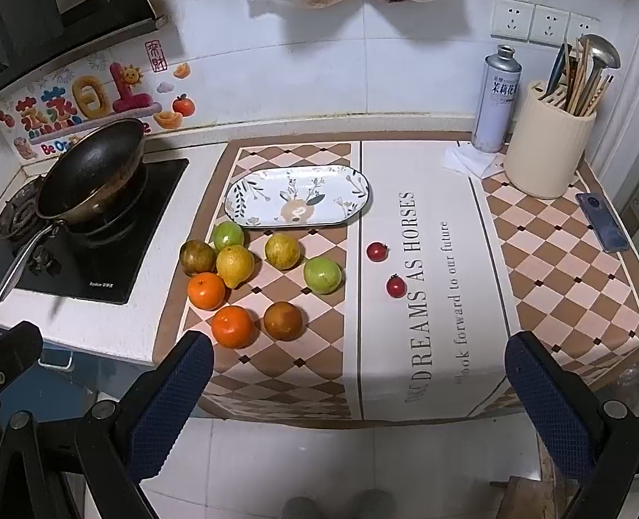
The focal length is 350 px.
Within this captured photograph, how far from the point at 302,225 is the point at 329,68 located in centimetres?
35.2

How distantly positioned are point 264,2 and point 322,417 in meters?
0.824

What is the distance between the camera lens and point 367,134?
2.539ft

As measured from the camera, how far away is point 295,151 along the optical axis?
0.767 metres

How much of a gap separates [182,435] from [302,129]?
3.792 ft

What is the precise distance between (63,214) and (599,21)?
1.172 meters

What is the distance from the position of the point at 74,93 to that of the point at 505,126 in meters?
1.096

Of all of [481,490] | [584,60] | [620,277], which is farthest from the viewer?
[481,490]

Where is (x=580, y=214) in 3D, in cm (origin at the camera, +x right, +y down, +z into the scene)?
(52.0, -8.2, 56.1)

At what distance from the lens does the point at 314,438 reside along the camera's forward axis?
1109 millimetres

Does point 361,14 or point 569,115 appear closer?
point 569,115

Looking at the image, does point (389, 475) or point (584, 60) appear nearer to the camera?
point (584, 60)

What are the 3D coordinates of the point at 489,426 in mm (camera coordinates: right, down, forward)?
(572, 601, 1031)

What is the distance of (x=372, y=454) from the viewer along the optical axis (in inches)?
41.21

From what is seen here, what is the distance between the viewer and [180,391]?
90 millimetres

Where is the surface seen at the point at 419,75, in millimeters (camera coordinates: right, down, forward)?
(207, -392, 658)

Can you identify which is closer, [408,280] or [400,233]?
[408,280]

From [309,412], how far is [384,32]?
74.9 centimetres

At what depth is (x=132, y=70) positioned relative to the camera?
2.203ft

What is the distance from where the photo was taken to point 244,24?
58.8 cm

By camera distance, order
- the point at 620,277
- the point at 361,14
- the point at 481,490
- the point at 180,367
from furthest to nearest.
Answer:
the point at 481,490, the point at 361,14, the point at 620,277, the point at 180,367

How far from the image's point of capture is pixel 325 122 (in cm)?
77.0

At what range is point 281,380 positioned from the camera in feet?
1.620
